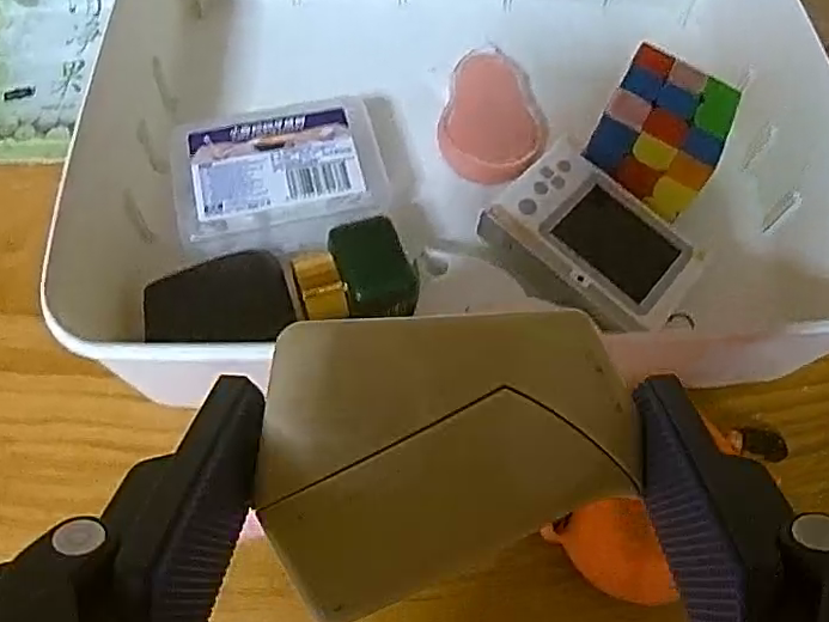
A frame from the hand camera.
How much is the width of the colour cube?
~5.3 cm.
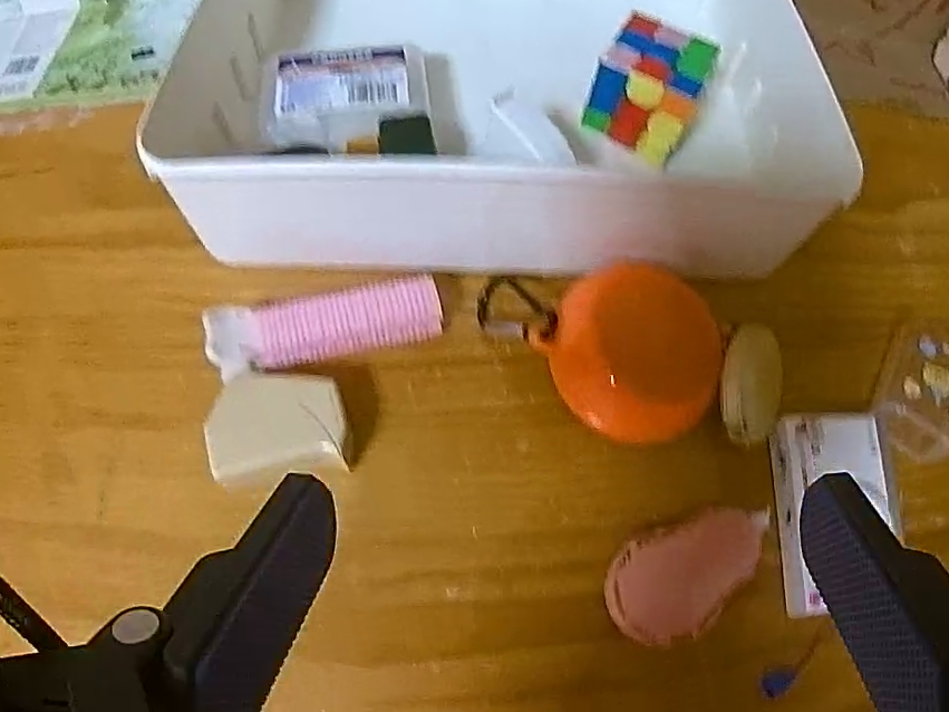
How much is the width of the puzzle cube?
~5.4 cm.
